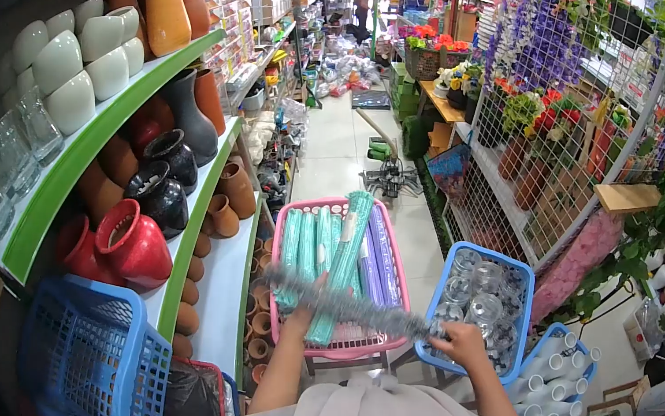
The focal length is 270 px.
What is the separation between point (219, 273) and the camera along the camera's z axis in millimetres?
968

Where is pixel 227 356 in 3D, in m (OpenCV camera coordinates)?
(-0.353, 0.485, 0.740)

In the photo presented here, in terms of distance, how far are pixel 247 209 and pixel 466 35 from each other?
2339 mm

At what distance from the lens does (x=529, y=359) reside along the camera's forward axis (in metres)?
0.619

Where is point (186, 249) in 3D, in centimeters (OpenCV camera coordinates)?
(-34.0, 9.9, 55.6)

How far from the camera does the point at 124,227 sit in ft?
1.431

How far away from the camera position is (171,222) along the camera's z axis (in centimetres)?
52.1

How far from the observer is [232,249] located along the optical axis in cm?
104.0

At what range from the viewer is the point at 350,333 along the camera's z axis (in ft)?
2.233

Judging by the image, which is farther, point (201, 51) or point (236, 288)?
point (236, 288)

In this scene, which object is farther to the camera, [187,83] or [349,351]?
[187,83]

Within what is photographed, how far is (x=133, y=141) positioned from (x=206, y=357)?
70.2 centimetres

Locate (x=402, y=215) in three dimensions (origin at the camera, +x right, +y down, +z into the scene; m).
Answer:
(0.511, 0.054, 1.922)

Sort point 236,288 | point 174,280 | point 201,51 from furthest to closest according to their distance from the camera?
point 236,288 → point 201,51 → point 174,280

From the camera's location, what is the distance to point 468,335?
0.410m

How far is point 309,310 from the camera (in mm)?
467

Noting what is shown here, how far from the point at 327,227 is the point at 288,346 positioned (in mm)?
393

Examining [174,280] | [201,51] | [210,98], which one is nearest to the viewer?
[174,280]

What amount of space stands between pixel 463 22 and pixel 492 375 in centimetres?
262.5

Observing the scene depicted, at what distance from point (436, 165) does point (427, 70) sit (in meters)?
0.929

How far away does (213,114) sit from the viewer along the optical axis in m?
0.761

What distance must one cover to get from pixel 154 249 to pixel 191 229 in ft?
0.519
